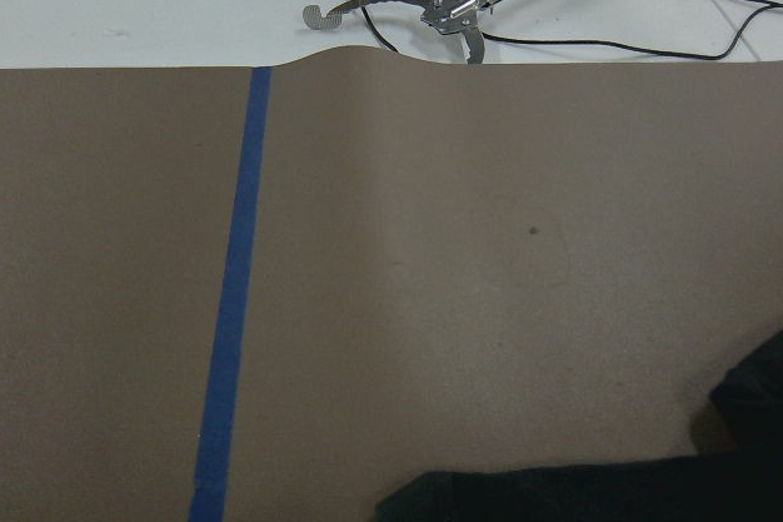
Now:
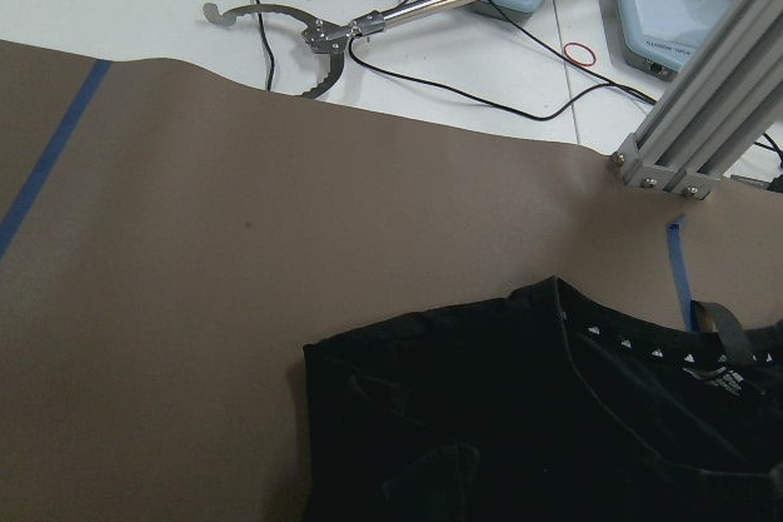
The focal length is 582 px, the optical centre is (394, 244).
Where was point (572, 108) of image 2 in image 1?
[743, 40]
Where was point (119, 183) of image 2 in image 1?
[348, 206]
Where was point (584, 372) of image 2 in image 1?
out of view
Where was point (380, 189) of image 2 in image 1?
[669, 149]
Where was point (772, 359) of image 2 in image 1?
out of view
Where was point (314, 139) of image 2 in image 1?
[554, 106]
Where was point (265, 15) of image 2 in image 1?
[370, 8]
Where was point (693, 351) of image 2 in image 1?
out of view
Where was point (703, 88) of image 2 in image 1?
out of view
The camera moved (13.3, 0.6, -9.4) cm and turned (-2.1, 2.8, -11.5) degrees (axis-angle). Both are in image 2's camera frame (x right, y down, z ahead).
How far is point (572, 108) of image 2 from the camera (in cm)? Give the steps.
In image 1: (743, 40)
Lens distortion: small
Without the rotation = (743, 40) rotated by (2.1, -2.8, 11.5) degrees = (744, 92)
Shift in x = 744 − 572 = 172 px
Pixels from centre = 744 − 394 = 350 px
Depth = (focal length × move right − pixels from centre × move ahead) ÷ shift = (582 × 13.3 − 350 × (-9.4)) ÷ 172 = (7740.6 − (-3290)) ÷ 172 = 11030.6 ÷ 172 = 64.1 cm
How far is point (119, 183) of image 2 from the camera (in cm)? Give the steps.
In image 1: (348, 206)
Lens distortion: small
Without the rotation = (348, 206) rotated by (2.1, -2.8, 11.5) degrees = (330, 173)
Shift in x = 330 − 119 = 211 px
Pixels from centre = 330 − 394 = -64 px
Depth = (focal length × move right − pixels from centre × move ahead) ÷ shift = (582 × 13.3 − (-64) × (-9.4)) ÷ 211 = (7740.6 − 601.6) ÷ 211 = 7139 ÷ 211 = 33.8 cm
